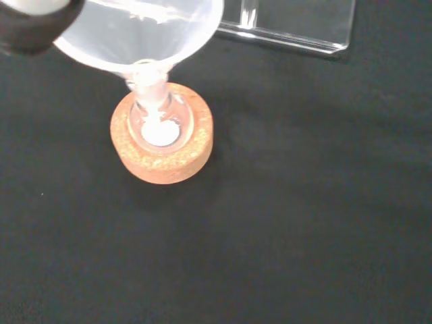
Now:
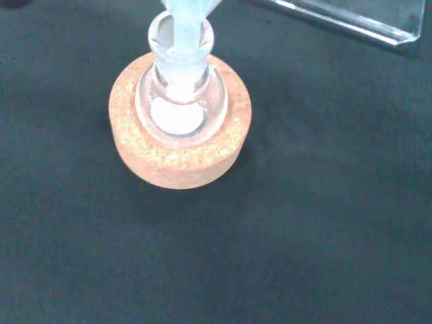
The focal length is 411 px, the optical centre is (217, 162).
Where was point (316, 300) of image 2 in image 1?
[273, 252]
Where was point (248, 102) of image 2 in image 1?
[209, 116]
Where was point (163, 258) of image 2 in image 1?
[160, 234]
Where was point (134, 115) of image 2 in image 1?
[129, 135]
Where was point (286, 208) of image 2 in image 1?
[248, 190]
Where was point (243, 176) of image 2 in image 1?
[215, 170]
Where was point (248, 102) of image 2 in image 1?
[210, 116]
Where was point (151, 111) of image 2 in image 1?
[141, 132]
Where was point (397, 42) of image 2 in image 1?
[331, 51]
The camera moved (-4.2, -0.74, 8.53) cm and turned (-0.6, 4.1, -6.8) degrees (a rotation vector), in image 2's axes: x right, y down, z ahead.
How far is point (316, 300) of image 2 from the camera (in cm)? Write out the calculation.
Same point in image 1: (273, 252)
Lens distortion: small
Corrected for the turn = (273, 252) rotated by (0.6, -4.1, 6.8) degrees = (233, 251)
Disparity in x = 233 − 316 = -83 px
Pixels from centre = 233 − 217 = 16 px
Depth = (focal length × move right − pixels from centre × move ahead) ÷ disparity = (411 × (-4.2) − 16 × 8.53) ÷ (-83) = (-1726.2 − 136.48) ÷ (-83) = -1862.68 ÷ (-83) = 22.4 cm
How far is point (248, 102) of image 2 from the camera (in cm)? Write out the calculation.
Same point in image 1: (209, 116)
Lens distortion: small
Corrected for the turn = (209, 116) rotated by (0.6, -4.1, 6.8) degrees = (185, 109)
Disparity in x = 185 − 248 = -63 px
Pixels from centre = 185 − 217 = -32 px
Depth = (focal length × move right − pixels from centre × move ahead) ÷ disparity = (411 × (-4.2) − (-32) × 8.53) ÷ (-63) = (-1726.2 − (-272.96)) ÷ (-63) = -1453.24 ÷ (-63) = 23.1 cm
